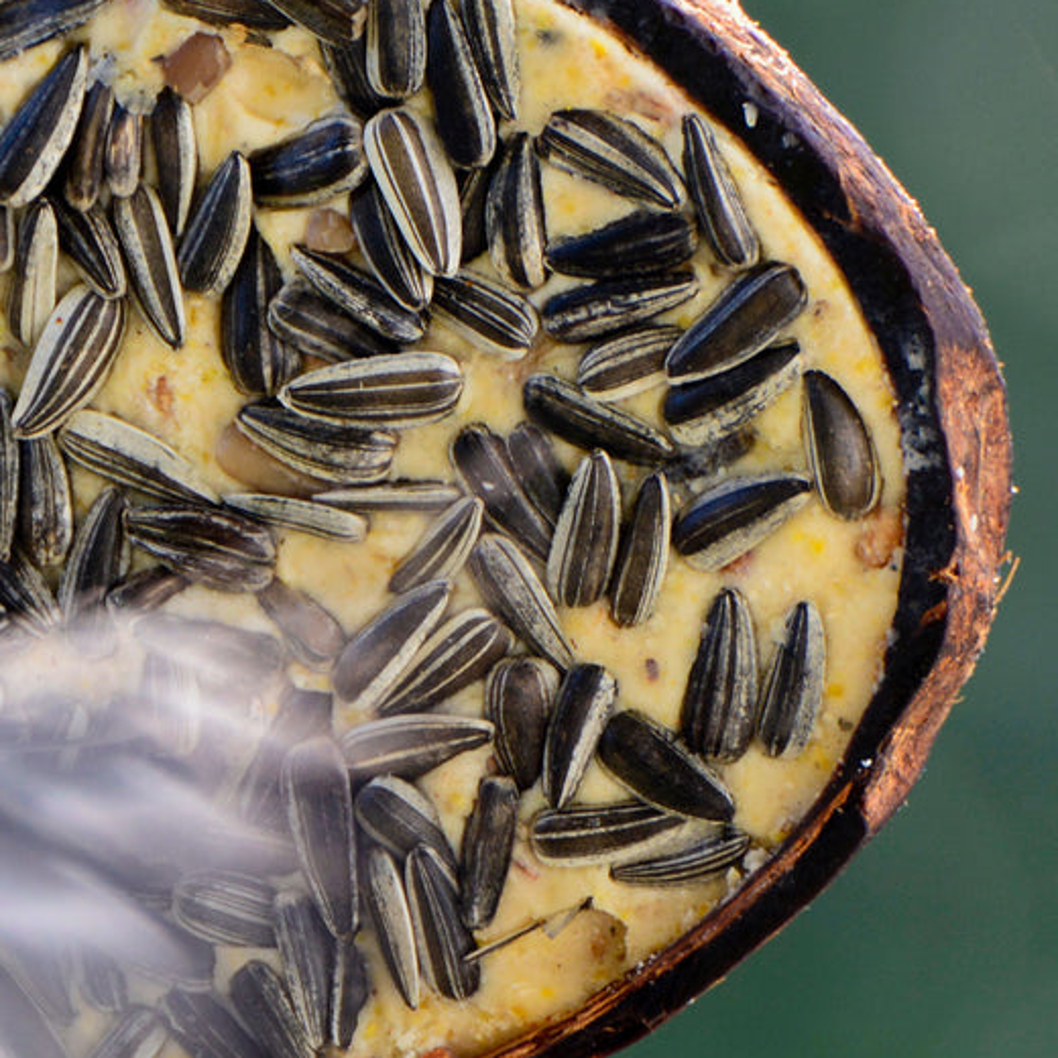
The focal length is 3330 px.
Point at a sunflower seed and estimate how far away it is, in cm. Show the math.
Pixel: (324, 831)
Endpoints: (308, 743), (342, 936)
Size in pixels = sqrt((342 - 308)^2 + (936 - 743)^2) = 196 px
Actual size ≈ 1.4 cm
Depth = focal length * actual size / size in pixels = 3330 * 1.4 / 196 = 23.8 cm
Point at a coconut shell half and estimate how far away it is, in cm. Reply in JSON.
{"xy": [350, 444], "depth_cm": 23.2}
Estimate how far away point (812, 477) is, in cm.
22.7
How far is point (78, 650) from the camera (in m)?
0.231
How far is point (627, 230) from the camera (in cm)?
22.7
